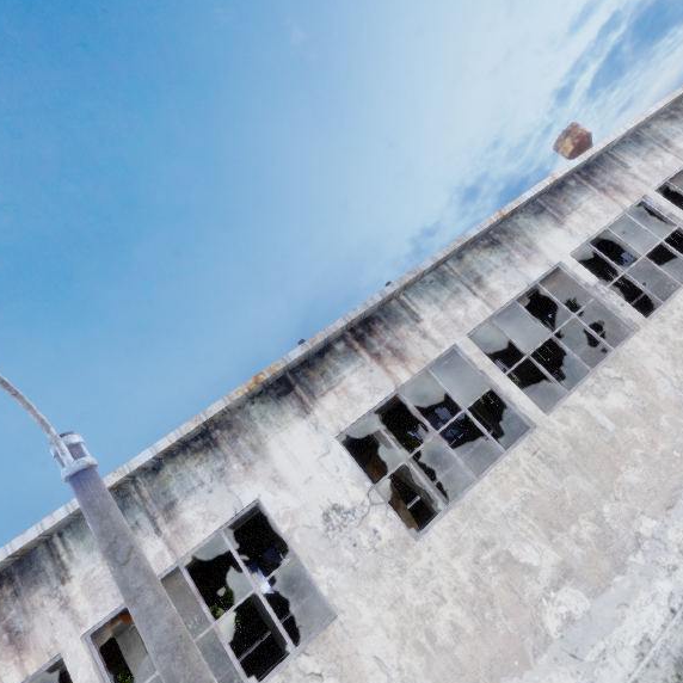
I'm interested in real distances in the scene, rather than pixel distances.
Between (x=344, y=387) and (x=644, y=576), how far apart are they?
702cm

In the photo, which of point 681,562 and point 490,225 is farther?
point 490,225

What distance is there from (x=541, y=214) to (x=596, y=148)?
3017mm

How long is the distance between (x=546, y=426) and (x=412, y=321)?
12.7 ft

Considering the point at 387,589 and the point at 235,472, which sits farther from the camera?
the point at 235,472

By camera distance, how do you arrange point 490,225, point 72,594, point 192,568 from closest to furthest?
point 72,594 < point 490,225 < point 192,568

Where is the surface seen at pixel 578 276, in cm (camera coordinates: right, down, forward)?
(641, -174, 1032)

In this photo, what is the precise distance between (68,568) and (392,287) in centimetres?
882

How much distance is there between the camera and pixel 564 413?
28.2ft

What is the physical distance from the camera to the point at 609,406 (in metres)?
8.70

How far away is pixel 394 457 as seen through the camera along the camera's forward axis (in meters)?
11.0

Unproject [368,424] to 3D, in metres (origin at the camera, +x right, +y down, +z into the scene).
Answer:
(0.78, 2.42, 10.92)

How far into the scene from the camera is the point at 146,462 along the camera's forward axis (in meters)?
7.60

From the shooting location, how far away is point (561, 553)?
24.1 ft

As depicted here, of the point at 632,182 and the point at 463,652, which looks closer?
the point at 463,652

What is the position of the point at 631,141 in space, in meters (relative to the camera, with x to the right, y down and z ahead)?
(9.49, -6.52, 12.67)

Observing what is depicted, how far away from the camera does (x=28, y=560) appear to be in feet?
23.4

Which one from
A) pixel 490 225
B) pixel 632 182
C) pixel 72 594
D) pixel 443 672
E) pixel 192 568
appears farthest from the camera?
pixel 192 568

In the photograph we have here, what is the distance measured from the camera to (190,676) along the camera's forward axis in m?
2.93

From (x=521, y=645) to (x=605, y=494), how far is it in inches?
136

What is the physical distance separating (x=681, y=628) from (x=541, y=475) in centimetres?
346

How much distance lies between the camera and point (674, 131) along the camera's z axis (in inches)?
509

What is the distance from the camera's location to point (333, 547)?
732 centimetres
